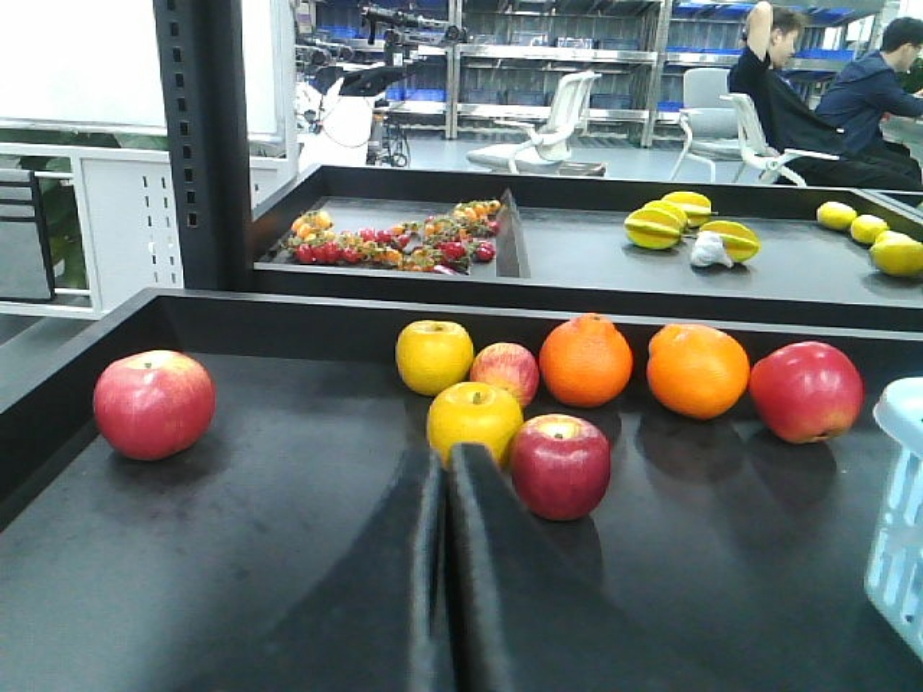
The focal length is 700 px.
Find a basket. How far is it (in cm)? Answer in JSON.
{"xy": [896, 561], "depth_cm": 44.8}
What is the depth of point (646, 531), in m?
0.56
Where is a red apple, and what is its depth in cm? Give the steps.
Location: (558, 457)
Edge pixels: (561, 414), (561, 519)
Size in pixels = 519 - 414 = 105 px
Real size: about 8.3 cm
Distance from the camera = focal length * real size / size in pixels = 700 * 8.3 / 105 = 55.3 cm
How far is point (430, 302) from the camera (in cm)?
90.1
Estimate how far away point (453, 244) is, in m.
1.16
